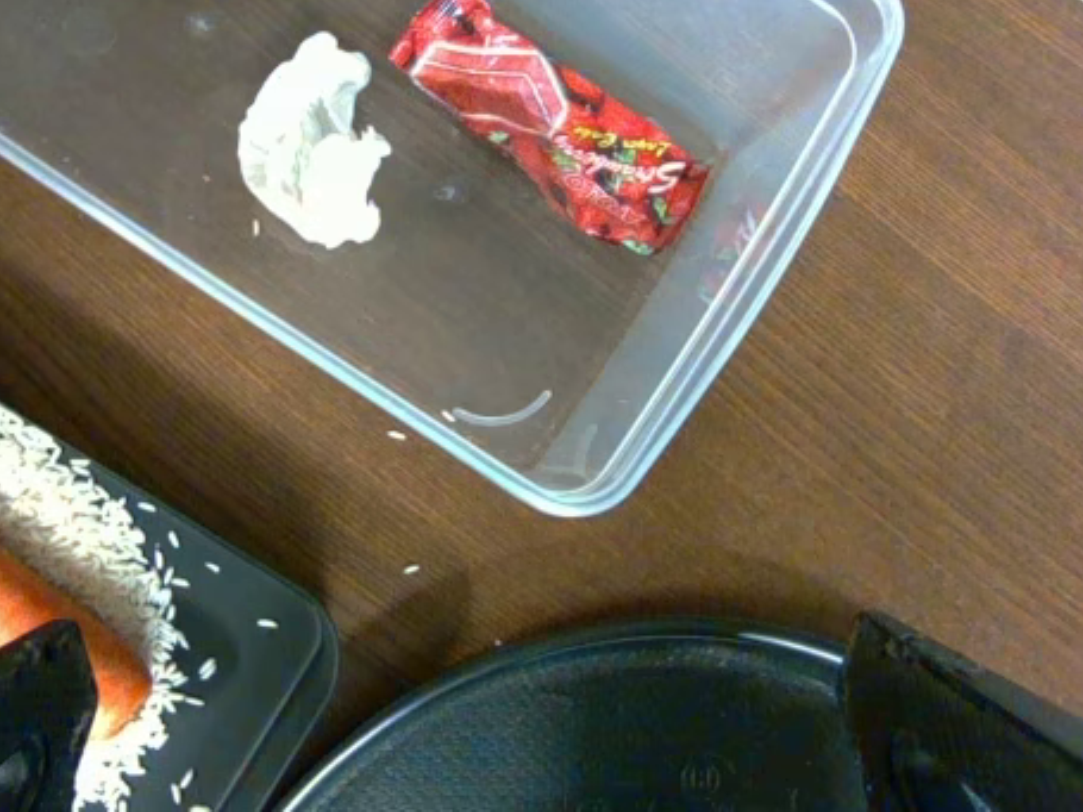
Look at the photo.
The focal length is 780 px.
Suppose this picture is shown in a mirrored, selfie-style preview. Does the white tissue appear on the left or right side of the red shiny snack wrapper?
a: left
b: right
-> b
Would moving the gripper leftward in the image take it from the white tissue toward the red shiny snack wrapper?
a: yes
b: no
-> b
